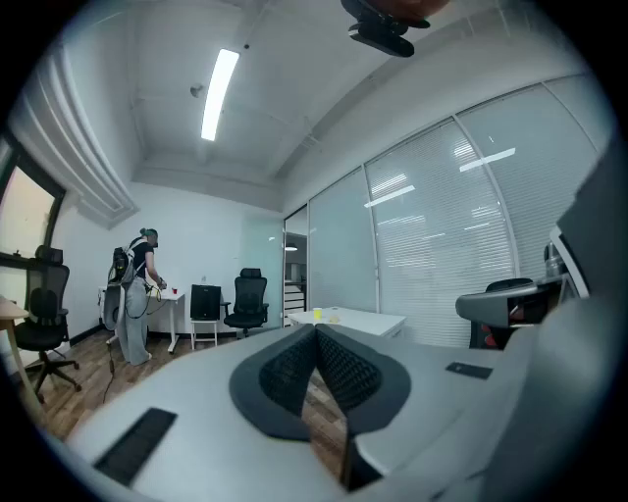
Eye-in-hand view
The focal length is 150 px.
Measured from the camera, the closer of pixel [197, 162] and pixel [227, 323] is pixel [227, 323].
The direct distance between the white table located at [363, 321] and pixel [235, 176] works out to 3.23 m.
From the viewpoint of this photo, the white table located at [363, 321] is 0.98 m away.
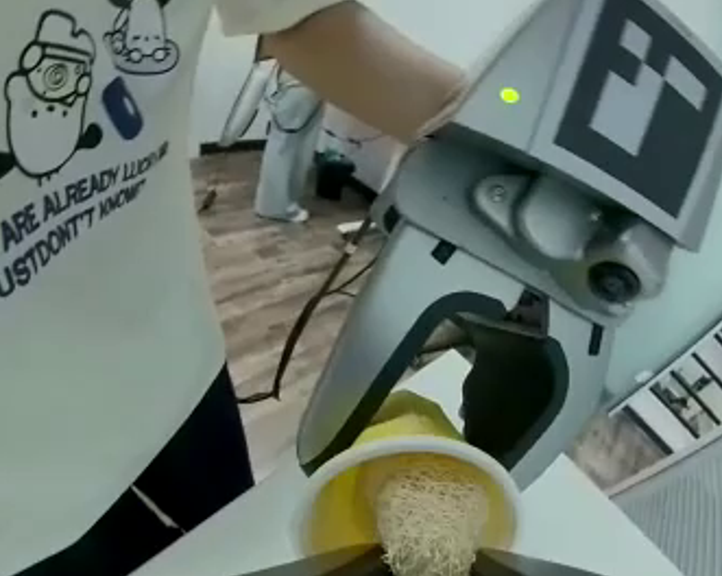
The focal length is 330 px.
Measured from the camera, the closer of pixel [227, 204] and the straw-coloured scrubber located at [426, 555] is the straw-coloured scrubber located at [426, 555].
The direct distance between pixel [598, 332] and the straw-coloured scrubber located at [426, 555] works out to 0.12 m.
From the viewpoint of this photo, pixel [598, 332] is 0.12 m away.
